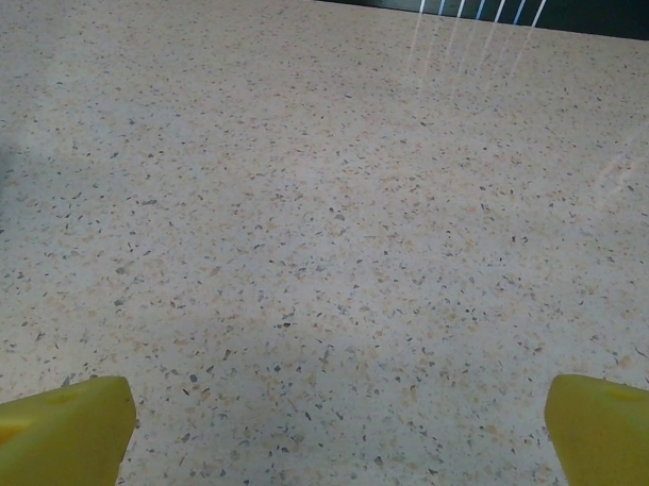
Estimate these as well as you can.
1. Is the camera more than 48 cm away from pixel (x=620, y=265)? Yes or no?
No
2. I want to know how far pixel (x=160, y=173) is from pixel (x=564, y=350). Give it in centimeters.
Just about 22.5 cm.
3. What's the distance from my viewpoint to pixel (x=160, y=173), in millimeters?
It's 236 mm away.
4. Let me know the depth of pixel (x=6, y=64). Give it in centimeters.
Roughly 29.5 cm from the viewpoint.
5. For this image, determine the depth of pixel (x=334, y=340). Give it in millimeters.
Around 180 mm.
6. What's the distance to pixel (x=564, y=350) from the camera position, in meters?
Roughly 0.183 m.
